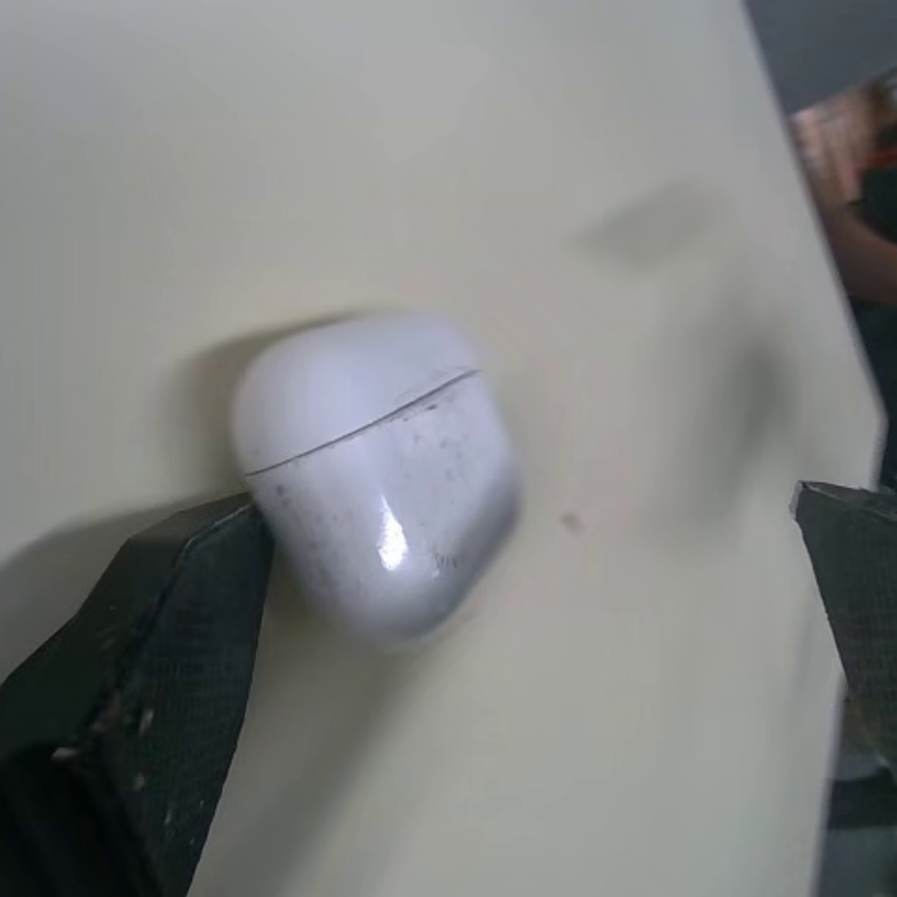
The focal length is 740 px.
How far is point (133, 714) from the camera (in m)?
0.061
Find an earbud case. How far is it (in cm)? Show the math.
Position in the image: (374, 469)
Edges: (316, 329), (456, 608)
Size in pixels = √((456 − 316)² + (608 − 329)²) = 312 px
Physical size ≈ 4.1 cm
Distance = focal length × physical size ÷ size in pixels = 740 × 4.1 ÷ 312 = 9.7 cm
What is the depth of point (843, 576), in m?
0.091
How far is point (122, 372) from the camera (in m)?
0.091
